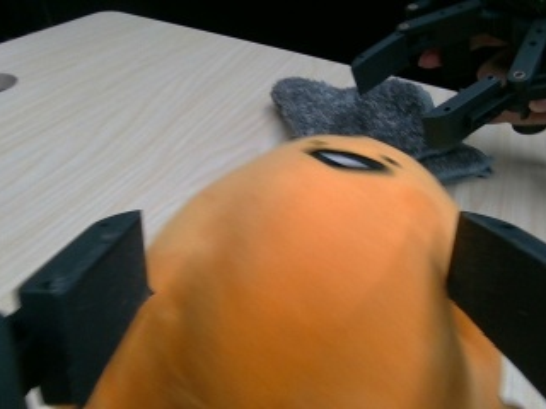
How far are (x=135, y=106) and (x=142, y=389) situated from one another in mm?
303

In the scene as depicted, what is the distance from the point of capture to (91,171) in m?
0.270

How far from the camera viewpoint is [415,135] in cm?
29.9

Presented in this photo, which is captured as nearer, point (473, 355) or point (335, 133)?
point (473, 355)

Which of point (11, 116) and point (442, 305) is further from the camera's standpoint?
point (11, 116)

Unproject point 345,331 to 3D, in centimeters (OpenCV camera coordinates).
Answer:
(1.6, 2.8, 8.2)

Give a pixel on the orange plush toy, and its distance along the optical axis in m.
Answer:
(313,282), 0.084 m

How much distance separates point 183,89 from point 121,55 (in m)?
0.114

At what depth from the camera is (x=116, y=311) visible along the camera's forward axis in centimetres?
7.5

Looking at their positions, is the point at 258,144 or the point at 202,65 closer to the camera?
the point at 258,144

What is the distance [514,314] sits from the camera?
0.076 metres

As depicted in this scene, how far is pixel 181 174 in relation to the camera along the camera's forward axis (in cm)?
27.5

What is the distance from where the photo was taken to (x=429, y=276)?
0.308 ft

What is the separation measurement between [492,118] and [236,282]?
17.1cm

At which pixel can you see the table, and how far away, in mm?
(74,145), 291 mm

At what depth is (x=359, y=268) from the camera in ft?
0.283

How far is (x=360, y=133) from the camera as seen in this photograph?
29.7cm

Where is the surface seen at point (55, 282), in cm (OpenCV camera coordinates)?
(-3.6, 1.3, 6.0)
